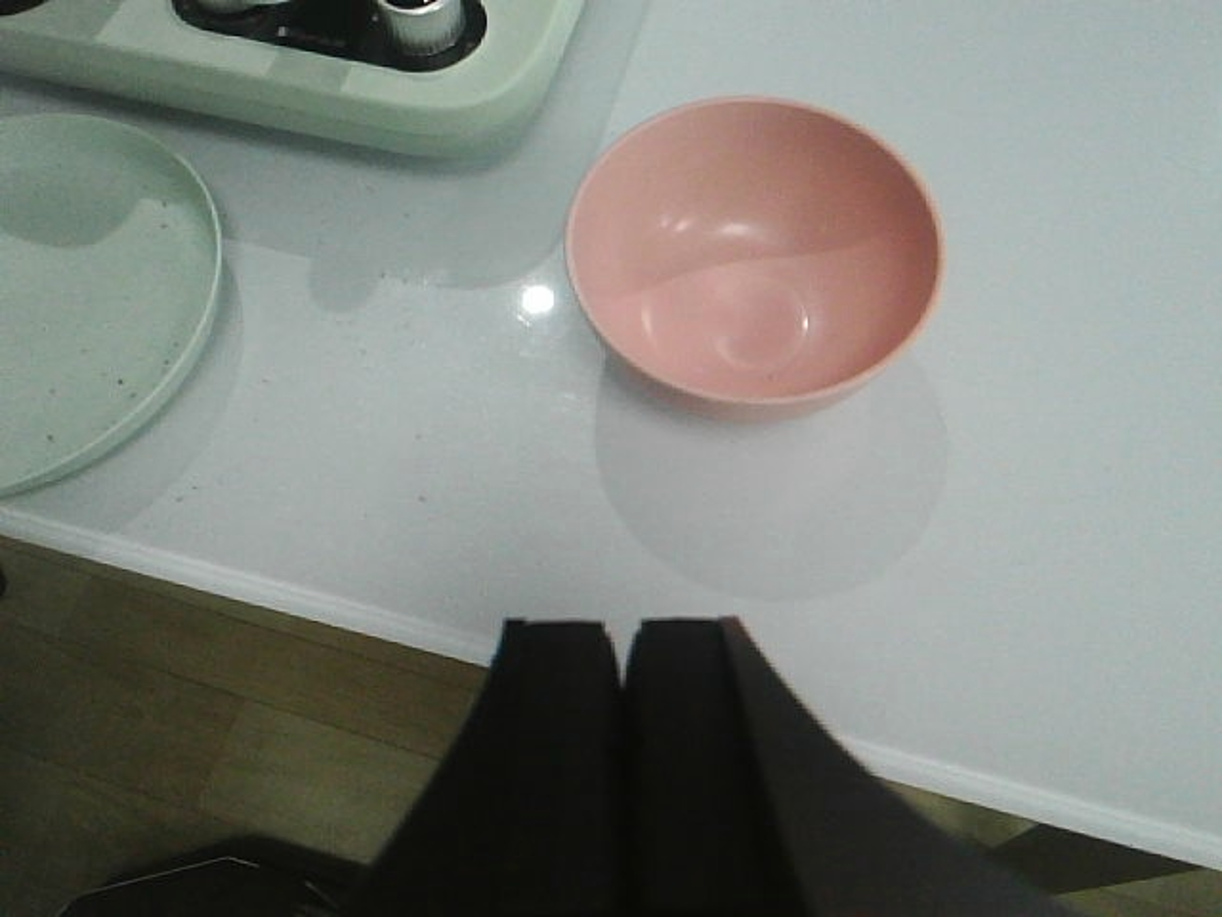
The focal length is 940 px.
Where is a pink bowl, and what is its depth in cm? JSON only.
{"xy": [753, 247], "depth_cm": 38.7}
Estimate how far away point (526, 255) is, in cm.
40.7
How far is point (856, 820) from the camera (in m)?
0.07
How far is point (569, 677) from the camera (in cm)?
9.6
